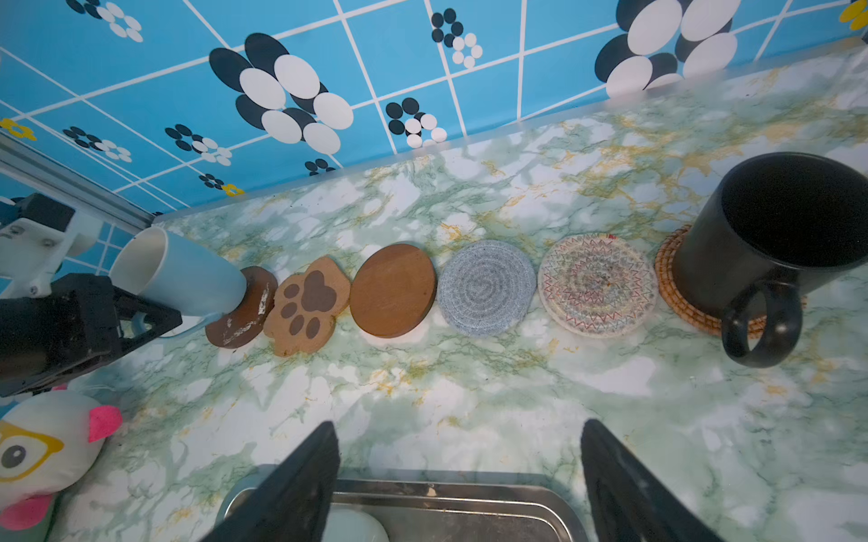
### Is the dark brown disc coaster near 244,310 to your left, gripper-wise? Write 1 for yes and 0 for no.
1

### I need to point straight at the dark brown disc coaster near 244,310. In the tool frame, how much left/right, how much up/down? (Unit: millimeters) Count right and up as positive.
-287, -150

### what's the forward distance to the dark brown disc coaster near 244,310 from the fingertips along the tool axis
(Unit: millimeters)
282

